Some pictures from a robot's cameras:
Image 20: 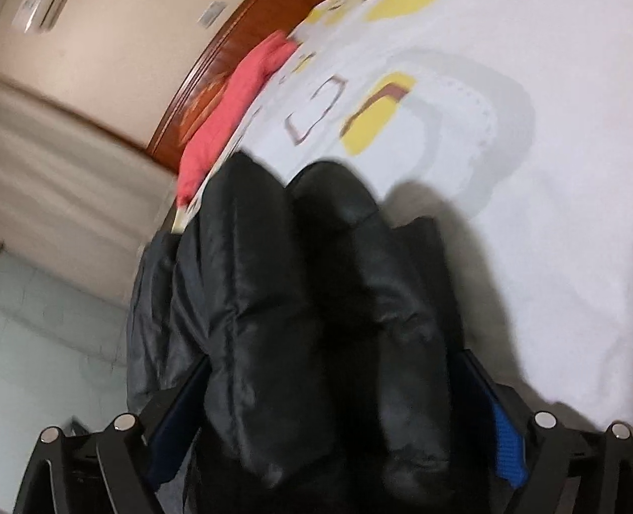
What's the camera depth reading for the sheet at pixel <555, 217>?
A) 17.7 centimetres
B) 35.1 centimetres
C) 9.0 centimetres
C) 9.0 centimetres
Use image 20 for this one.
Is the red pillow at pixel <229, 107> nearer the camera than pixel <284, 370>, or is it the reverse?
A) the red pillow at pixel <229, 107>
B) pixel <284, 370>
B) pixel <284, 370>
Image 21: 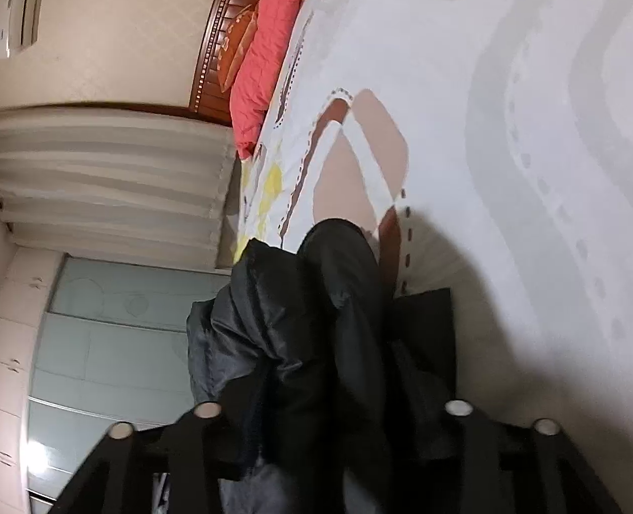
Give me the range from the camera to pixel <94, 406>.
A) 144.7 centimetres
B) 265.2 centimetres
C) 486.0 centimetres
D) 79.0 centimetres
A) 144.7 centimetres
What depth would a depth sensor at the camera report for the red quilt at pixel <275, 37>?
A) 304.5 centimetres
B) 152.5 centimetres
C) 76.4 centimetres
C) 76.4 centimetres
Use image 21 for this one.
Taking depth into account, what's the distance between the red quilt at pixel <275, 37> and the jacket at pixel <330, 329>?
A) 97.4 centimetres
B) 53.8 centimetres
A) 97.4 centimetres
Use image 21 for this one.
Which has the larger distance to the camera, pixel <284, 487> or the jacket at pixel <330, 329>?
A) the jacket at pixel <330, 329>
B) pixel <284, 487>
A) the jacket at pixel <330, 329>
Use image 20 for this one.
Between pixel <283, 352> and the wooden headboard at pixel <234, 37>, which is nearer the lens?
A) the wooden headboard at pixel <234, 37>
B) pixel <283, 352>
B) pixel <283, 352>
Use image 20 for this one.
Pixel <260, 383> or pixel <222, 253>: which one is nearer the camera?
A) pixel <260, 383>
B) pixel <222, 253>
A) pixel <260, 383>
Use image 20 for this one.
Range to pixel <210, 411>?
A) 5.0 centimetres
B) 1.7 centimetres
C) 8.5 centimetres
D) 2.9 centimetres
C) 8.5 centimetres
